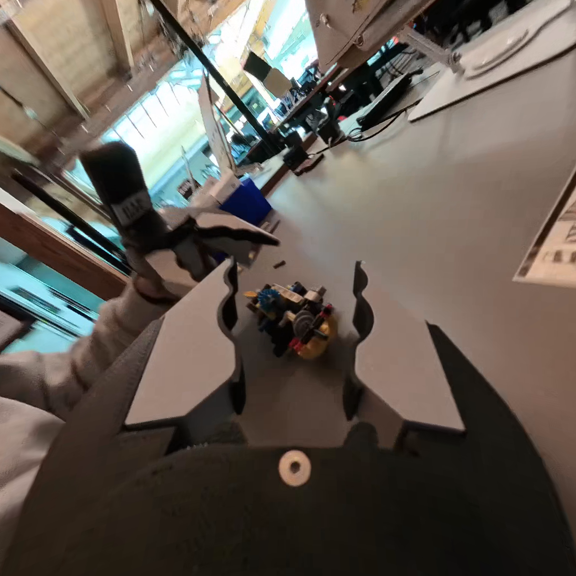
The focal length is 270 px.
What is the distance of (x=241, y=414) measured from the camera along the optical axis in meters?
0.246

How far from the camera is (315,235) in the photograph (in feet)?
1.336

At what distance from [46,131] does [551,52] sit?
7.011m

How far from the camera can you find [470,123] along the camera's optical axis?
0.989ft

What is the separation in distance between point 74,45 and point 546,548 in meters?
6.111

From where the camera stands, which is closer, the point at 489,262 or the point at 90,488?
the point at 90,488

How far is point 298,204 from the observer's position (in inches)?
22.91

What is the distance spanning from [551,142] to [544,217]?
86 mm

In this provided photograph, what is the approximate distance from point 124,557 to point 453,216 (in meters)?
0.269

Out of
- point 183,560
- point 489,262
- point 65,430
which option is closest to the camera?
point 183,560

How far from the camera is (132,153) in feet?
0.825

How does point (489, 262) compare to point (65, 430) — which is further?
point (489, 262)

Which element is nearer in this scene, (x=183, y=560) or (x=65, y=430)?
(x=183, y=560)

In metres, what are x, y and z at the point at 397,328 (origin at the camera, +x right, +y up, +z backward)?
(0.036, -0.013, -0.087)

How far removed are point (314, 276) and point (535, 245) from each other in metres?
0.206

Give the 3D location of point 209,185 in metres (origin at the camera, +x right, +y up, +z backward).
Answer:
(-0.242, 0.325, -0.847)

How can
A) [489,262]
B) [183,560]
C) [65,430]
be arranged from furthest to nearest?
1. [489,262]
2. [65,430]
3. [183,560]

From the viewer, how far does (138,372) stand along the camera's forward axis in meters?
0.074

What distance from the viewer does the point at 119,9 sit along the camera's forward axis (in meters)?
3.725

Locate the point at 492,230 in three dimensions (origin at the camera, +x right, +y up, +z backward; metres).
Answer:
(0.149, 0.042, -0.187)

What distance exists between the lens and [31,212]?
172.8cm

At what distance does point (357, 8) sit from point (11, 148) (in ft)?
19.742

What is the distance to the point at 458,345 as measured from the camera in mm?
154
